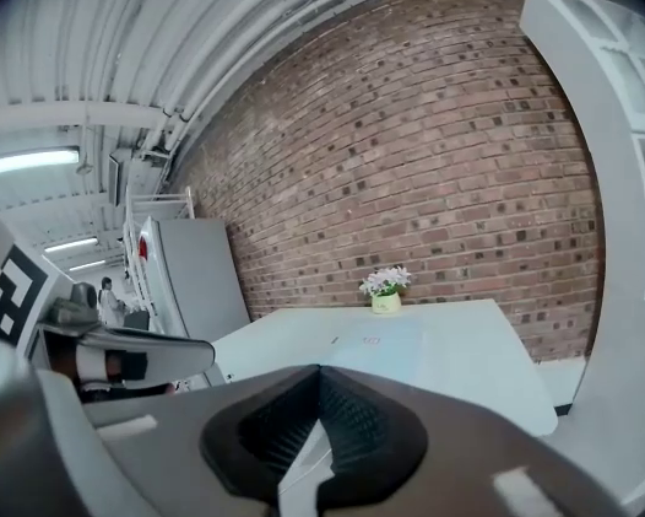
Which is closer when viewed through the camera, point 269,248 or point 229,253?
point 269,248

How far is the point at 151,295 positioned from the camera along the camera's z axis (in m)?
1.10

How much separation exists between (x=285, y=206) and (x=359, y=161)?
0.49 metres

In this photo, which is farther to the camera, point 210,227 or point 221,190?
point 221,190

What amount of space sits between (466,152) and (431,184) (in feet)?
0.65

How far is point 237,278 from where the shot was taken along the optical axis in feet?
4.32

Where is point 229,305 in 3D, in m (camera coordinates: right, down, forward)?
(-0.668, 0.328, 1.219)

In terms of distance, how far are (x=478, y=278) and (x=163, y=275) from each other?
5.204 feet

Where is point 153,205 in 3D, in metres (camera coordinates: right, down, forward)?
(-1.551, -0.523, 1.344)

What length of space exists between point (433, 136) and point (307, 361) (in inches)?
38.23

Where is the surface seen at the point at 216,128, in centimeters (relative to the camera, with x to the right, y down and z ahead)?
(-92.5, -117.0, 134.5)

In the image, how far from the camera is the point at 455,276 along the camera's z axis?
0.67 metres

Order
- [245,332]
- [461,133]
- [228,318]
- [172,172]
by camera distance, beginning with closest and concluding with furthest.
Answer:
[461,133], [245,332], [228,318], [172,172]

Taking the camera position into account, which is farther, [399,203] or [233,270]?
[233,270]

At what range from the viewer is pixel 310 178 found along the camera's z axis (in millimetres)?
954

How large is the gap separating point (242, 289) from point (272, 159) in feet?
3.30

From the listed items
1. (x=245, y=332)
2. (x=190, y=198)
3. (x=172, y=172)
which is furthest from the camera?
(x=172, y=172)

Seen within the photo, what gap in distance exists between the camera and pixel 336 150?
85.4cm

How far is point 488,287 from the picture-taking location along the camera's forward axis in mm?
601

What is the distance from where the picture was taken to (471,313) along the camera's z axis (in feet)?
1.74

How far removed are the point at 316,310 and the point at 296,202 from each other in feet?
2.04

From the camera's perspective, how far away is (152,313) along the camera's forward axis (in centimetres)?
114.4

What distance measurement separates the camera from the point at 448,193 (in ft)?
2.12
